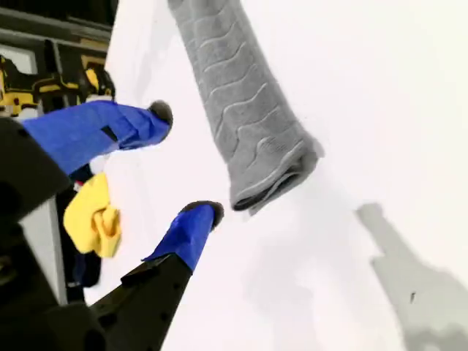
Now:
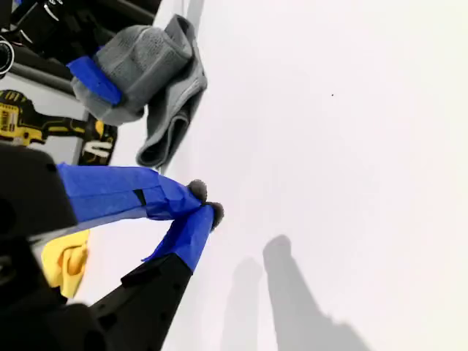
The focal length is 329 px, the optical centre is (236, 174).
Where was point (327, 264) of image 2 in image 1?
out of view
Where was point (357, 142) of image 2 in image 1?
out of view
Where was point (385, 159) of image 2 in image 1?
out of view
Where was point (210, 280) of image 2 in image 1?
[393, 205]
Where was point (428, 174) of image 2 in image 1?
out of view
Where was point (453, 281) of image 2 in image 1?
out of view
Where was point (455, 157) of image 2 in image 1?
out of view
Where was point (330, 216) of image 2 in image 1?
out of view
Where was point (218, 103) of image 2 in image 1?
[338, 28]
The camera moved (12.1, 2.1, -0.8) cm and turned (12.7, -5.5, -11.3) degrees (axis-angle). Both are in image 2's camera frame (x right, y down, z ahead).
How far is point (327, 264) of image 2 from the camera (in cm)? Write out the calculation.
In image 1: out of view, so can't triangulate
Depth ≈ 12.5 cm
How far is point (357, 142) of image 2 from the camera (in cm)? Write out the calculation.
In image 1: out of view, so can't triangulate
Depth ≈ 12.7 cm
